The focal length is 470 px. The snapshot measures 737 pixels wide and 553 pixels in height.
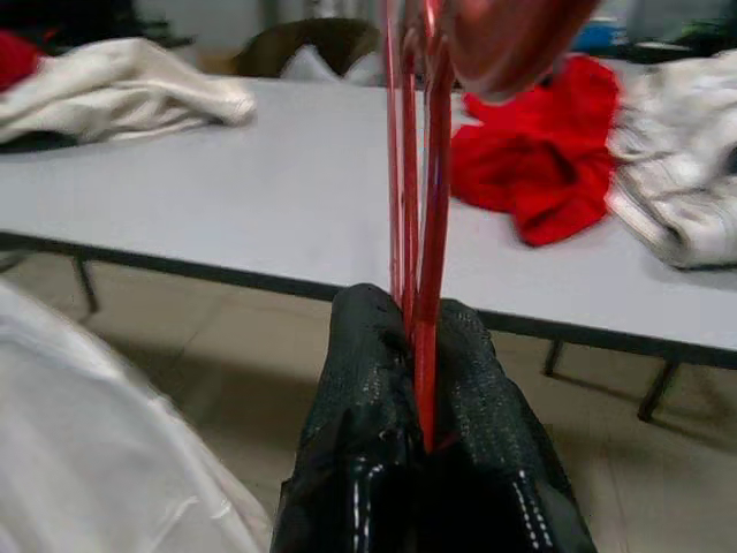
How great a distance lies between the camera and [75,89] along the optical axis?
1.829 feet

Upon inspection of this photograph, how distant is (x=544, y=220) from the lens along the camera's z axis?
0.380 metres

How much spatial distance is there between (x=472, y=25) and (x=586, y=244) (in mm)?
355

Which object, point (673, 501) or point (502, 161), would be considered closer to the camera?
point (502, 161)

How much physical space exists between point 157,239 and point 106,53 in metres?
0.376

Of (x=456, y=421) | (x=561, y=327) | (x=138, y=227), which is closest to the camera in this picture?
(x=456, y=421)

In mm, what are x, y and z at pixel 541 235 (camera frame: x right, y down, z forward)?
(139, -29, 373)

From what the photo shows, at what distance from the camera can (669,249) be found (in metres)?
0.365

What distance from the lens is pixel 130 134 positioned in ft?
1.934

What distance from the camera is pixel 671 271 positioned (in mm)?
347

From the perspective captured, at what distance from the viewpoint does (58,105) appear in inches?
20.76

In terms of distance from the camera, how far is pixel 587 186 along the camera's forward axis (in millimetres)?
398

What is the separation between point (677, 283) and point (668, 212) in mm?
102

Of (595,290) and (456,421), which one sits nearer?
(456,421)

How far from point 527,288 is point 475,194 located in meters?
0.138

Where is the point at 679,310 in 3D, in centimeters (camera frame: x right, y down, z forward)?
(20.6, 2.5, 30.6)

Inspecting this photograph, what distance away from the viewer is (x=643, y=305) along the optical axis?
12.20 inches

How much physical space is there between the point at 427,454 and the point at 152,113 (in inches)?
25.64

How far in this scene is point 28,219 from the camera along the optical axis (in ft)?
1.282

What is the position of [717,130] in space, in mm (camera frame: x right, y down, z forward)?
(336, -135, 447)

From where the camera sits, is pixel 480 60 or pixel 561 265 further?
pixel 561 265

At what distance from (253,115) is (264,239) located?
1.313 ft

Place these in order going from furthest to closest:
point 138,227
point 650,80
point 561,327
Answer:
point 650,80, point 138,227, point 561,327
